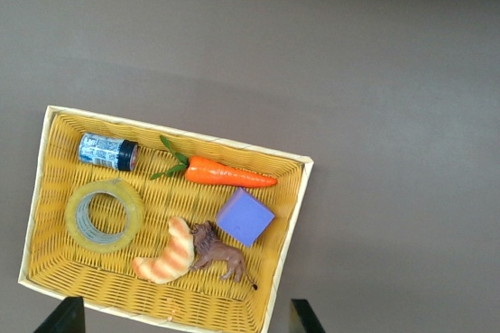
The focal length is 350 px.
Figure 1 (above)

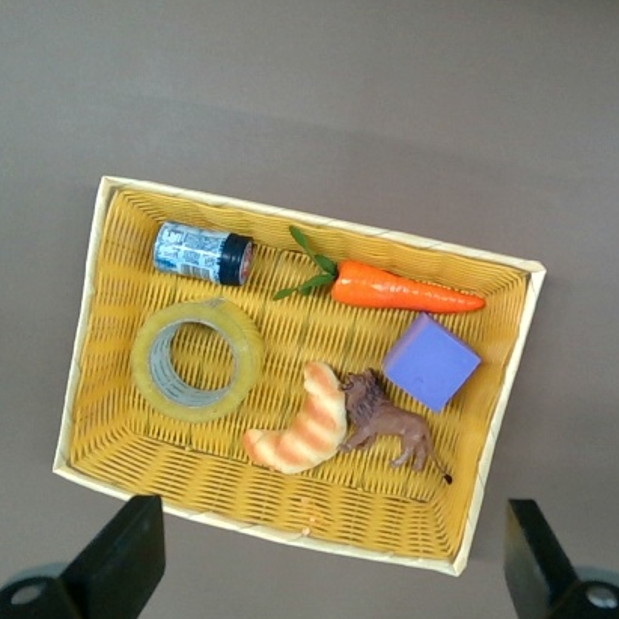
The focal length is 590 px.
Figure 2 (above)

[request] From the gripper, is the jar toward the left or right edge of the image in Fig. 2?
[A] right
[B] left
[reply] [B] left
